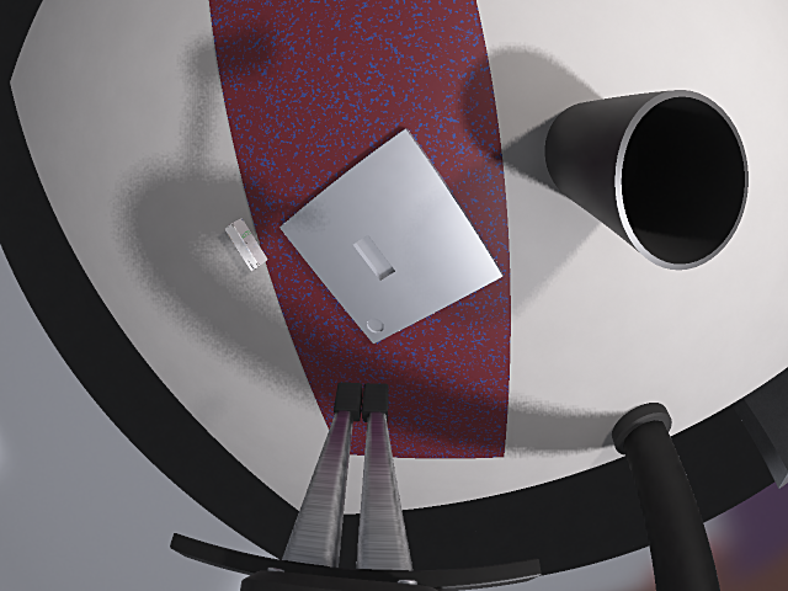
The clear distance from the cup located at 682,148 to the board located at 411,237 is 8 cm.
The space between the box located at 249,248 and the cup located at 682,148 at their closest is 29 cm.
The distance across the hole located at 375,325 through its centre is 2 cm.
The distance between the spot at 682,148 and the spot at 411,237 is 23 cm.
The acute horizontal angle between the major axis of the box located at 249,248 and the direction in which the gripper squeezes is 61°.
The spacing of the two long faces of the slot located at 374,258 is 2 cm.
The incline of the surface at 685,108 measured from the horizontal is 90°.
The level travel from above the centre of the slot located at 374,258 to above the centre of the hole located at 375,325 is 7 cm.
